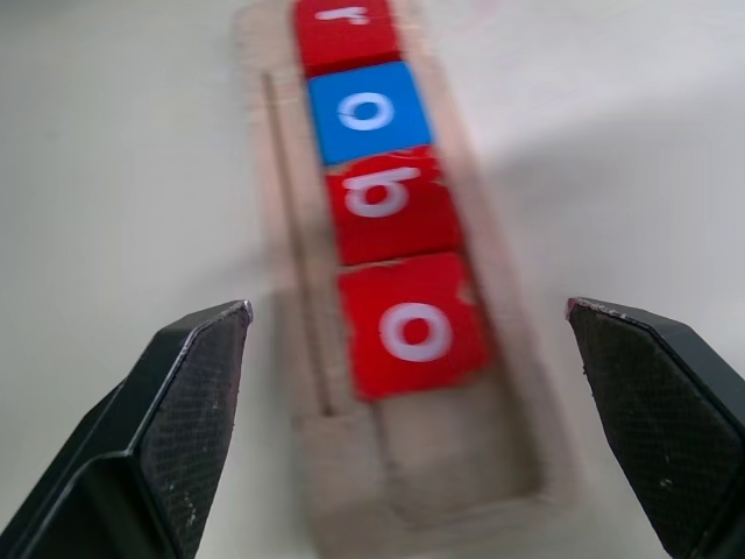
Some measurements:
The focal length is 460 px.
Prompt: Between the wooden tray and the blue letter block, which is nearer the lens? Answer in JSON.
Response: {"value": "wooden tray"}

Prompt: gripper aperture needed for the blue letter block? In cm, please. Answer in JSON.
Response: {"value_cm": 3}

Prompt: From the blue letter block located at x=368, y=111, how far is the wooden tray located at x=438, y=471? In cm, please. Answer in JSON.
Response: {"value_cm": 10}

